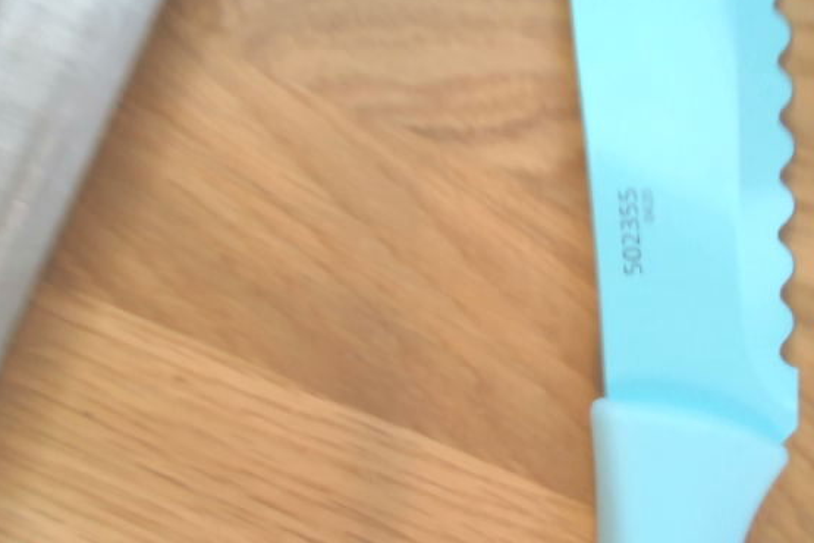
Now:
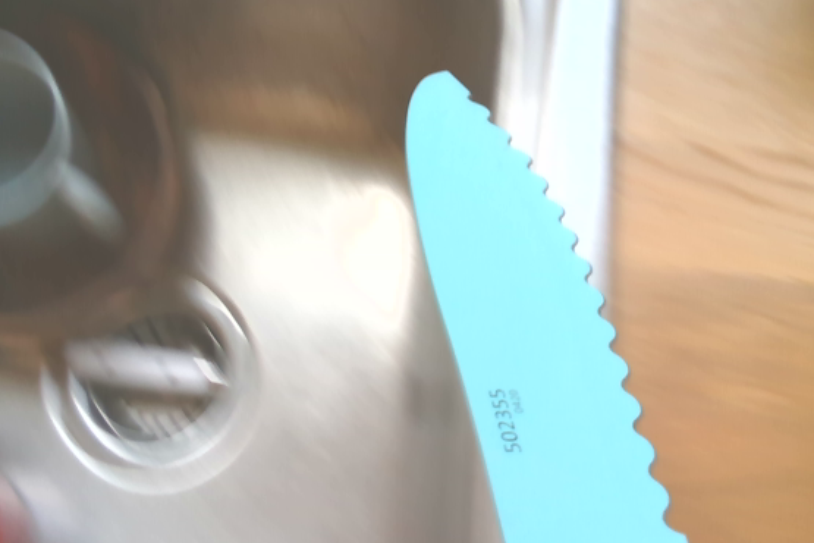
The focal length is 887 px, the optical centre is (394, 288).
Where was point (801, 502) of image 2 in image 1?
out of view
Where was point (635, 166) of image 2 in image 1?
out of view
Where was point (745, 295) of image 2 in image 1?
out of view
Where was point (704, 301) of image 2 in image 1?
out of view
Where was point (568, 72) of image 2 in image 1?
out of view
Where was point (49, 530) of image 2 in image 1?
out of view
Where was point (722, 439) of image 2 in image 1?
out of view
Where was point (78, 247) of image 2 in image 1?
out of view
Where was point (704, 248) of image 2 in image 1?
out of view
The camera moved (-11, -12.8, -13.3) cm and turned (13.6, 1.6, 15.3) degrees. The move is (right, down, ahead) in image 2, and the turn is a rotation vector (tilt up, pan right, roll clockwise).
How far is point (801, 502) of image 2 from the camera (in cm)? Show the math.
Same point in image 1: out of view, so can't triangulate
Depth by eye: about 30.9 cm
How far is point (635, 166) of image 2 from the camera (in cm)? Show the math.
Same point in image 1: out of view, so can't triangulate
Depth by eye: about 33.4 cm
